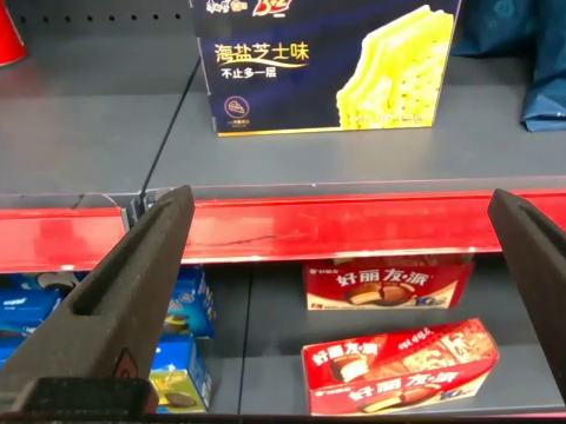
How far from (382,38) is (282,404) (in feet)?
1.829

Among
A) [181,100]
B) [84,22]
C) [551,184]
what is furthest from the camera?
[84,22]

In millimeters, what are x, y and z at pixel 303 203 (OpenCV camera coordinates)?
(15, -6, 267)

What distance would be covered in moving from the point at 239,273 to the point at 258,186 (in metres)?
0.524

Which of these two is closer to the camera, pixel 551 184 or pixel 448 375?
pixel 551 184

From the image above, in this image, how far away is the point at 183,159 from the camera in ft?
0.985

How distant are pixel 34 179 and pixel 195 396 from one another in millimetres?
409

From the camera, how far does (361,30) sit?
287 millimetres

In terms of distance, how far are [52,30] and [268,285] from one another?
0.519 meters

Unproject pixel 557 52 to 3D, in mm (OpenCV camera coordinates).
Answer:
(230, -134, 299)

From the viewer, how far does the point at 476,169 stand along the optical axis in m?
0.276

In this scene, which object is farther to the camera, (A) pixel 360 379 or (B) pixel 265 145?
(A) pixel 360 379

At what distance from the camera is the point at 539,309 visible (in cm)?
9.2

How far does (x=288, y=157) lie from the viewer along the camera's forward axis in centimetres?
30.2

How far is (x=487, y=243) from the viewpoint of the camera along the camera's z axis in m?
0.272

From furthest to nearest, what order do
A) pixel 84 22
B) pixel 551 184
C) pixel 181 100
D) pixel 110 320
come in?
1. pixel 84 22
2. pixel 181 100
3. pixel 551 184
4. pixel 110 320

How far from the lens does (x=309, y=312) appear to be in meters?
0.715

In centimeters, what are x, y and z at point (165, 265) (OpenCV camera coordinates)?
(-3.0, 1.4, 10.4)

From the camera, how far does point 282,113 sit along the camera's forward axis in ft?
1.071

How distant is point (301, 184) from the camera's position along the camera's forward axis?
0.896 feet

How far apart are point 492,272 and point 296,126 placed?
595mm

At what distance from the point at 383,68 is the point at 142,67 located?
259 millimetres
